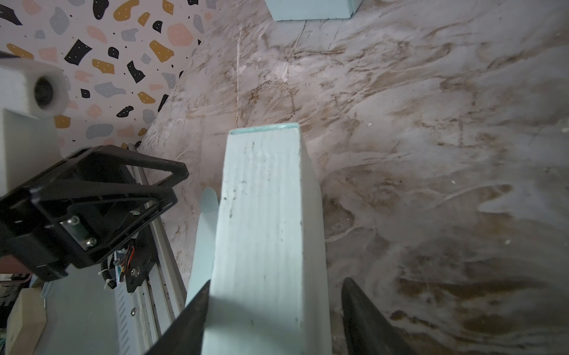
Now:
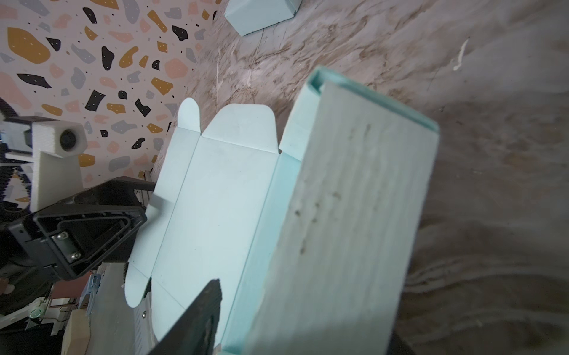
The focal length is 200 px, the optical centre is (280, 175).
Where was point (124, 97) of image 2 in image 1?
[115, 55]
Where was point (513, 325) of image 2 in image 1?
out of view
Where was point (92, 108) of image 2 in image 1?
[73, 61]
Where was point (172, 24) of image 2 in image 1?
out of view
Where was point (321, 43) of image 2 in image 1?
[388, 58]
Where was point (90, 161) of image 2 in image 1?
[64, 122]
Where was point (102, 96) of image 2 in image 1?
[88, 49]
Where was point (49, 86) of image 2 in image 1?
[19, 23]
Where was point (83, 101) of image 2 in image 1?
[62, 50]
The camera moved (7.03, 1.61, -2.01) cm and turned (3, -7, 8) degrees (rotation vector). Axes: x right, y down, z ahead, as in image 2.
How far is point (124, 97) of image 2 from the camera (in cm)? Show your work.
Match in image 1: (115, 55)
Lens distortion: small, but non-square pixels can throw off triangulation
Depth ≈ 56.1 cm
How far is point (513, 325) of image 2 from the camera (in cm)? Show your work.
Match in image 1: out of view, so can't triangulate
Depth ≈ 7.8 cm
